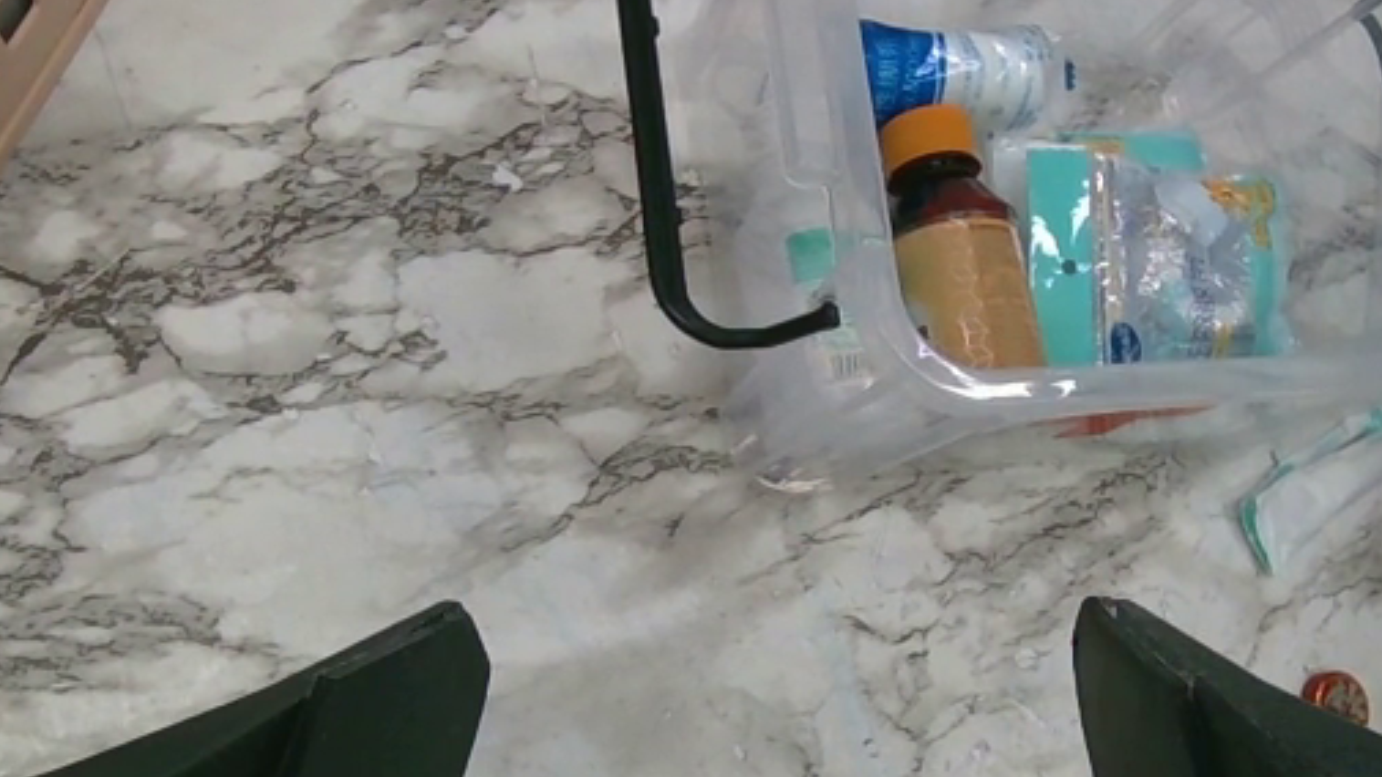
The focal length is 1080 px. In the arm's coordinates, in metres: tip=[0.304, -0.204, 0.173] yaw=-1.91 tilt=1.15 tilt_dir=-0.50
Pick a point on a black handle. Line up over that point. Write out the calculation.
Black handle: at (639, 23)
Going straight down, the gripper lands at: (596, 689)
Offset right in the picture ~ -0.012 m (as if seen from straight overhead; perspective puts the point's pixel right of the landing spot)
Offset up in the picture ~ 0.145 m
Picture right, in the arm's axes = (cos(yaw), sin(yaw)) = (cos(-1.91), sin(-1.91)) = (-0.333, -0.943)
Picture up, in the arm's axes = (-sin(yaw), cos(yaw)) = (0.943, -0.333)
Move = offset right * picture right + offset up * picture up = -0.012 * (-0.333, -0.943) + 0.145 * (0.943, -0.333) = (0.141, -0.037) m
New position = tip + move = (0.304, -0.204) + (0.141, -0.037) = (0.445, -0.241) m
Length of the move = sqrt(0.141**2 + (-0.037)**2) = 0.146 m
Lined up before the move (within 0.02 m)? 0.146 >= 0.02, so no
